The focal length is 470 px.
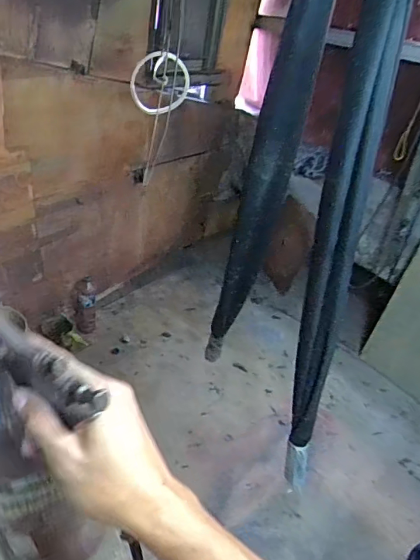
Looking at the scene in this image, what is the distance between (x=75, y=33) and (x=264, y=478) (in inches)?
73.22

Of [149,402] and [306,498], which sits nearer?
[306,498]

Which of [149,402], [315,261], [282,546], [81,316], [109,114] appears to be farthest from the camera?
[81,316]

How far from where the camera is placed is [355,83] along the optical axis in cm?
91.8

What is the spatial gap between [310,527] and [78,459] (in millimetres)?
1640

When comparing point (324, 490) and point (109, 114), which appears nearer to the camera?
point (324, 490)

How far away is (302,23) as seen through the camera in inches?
38.91

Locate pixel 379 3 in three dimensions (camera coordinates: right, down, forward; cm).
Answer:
(30.3, -49.5, 83.4)

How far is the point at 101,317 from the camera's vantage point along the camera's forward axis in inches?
99.09

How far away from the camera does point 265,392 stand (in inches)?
86.55

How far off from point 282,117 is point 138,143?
140.1 centimetres

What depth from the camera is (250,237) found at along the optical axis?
4.451ft

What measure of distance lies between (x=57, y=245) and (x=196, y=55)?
4.020ft

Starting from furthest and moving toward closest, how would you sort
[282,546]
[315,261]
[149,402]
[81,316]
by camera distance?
[81,316] → [149,402] → [282,546] → [315,261]

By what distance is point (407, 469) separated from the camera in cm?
193.2

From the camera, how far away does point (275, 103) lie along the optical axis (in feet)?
3.654

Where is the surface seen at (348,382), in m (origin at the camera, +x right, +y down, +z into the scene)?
(0.679, 0.503, 2.373)

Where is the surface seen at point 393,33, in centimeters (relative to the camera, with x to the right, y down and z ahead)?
(31.7, -42.7, 81.1)

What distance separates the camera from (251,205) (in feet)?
4.248

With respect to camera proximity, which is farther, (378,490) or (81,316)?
(81,316)

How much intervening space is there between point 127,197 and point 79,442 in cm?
238.4

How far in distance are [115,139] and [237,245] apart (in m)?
1.117

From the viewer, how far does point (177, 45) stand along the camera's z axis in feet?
7.236
